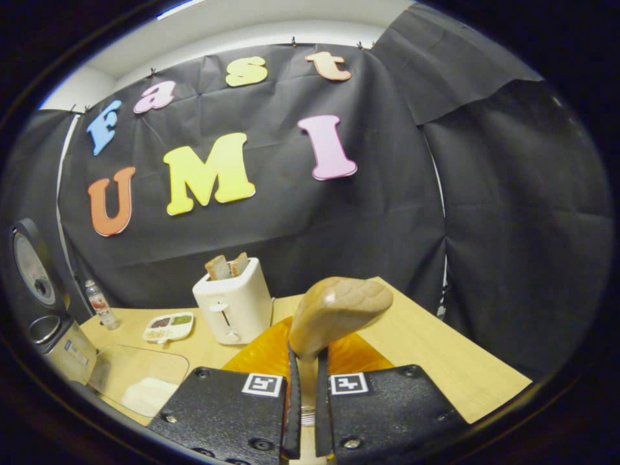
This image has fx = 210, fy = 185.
### Where along the depth axis is pixel (385,157), counting from the camera?
Options: 72.2cm | 47.5cm
72.2cm

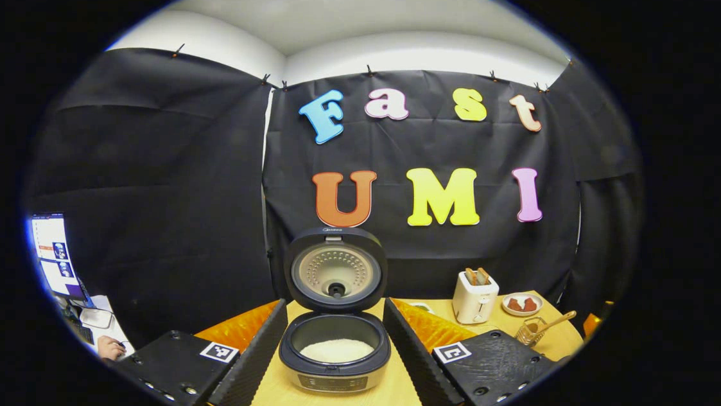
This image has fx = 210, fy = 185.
### Where along the depth axis is pixel (216,106), counting from the camera?
Options: 123.6cm | 69.1cm | 21.6cm | 38.6cm
69.1cm

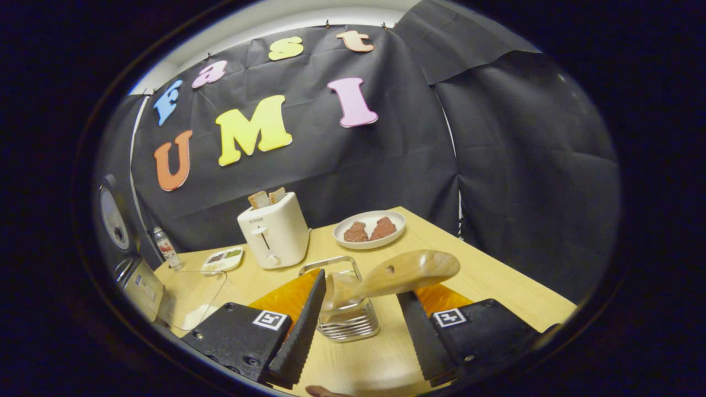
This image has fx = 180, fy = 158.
### Where along the depth axis is pixel (322,76), counting from the camera?
Options: 63.0cm | 130.8cm
63.0cm

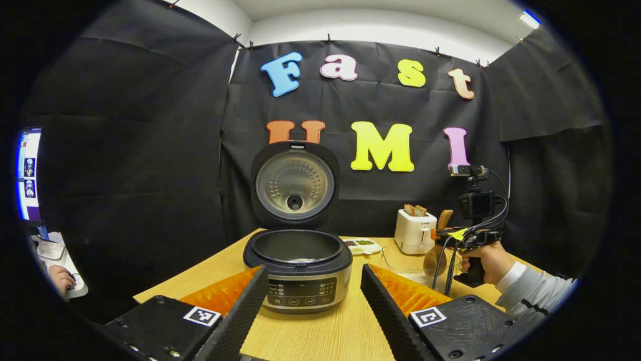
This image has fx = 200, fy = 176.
### Where along the depth axis is pixel (228,169), counting from the camera?
Options: 102.1cm | 182.4cm | 326.0cm | 582.4cm
102.1cm

